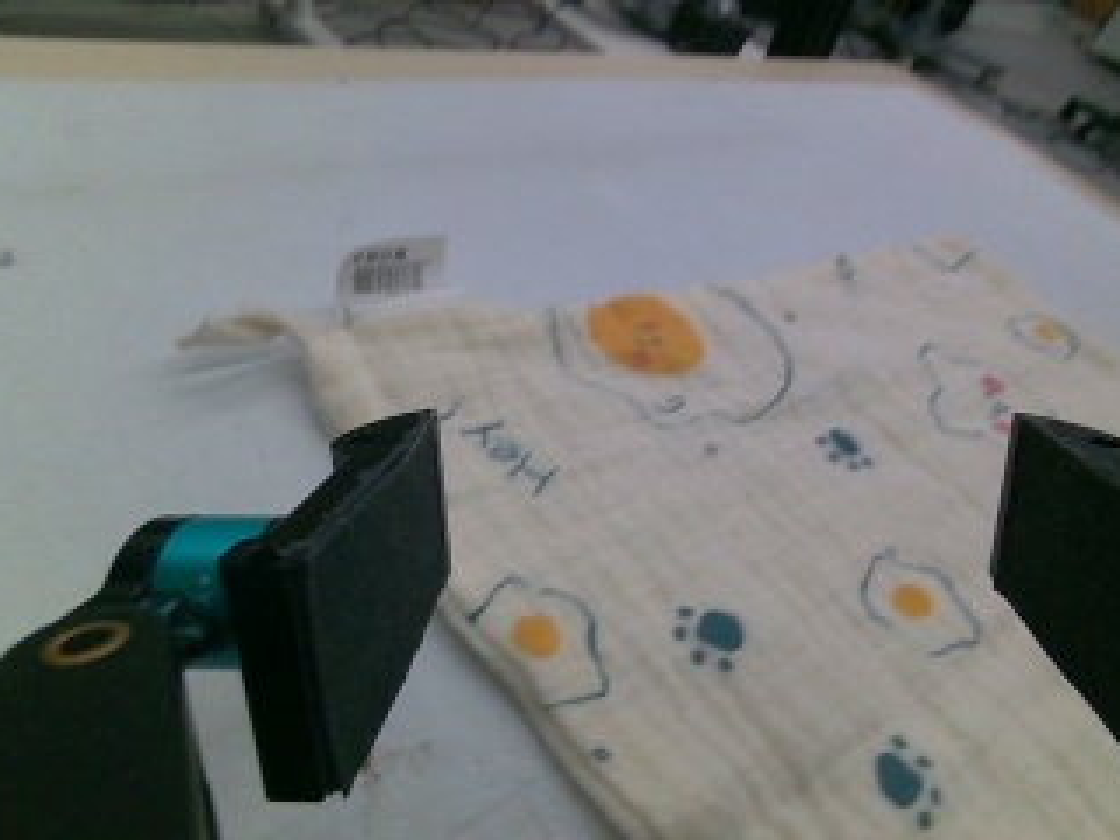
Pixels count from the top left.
Operator: Roughly how long would you say the white barcode tag at pixel [393, 271] is? A rough figure will do.
Robot: 3 cm
Operator: I'm wondering whether the white barcode tag at pixel [393, 271] is less wide than 3 cm.
Robot: yes
Operator: Work out how far the white barcode tag at pixel [393, 271] is from the camera's viewpoint. A rough figure will do.
Robot: 21 cm
Operator: How far do you reckon the white barcode tag at pixel [393, 271] is from the fabric at pixel [726, 446]? A rough figure will do.
Robot: 10 cm
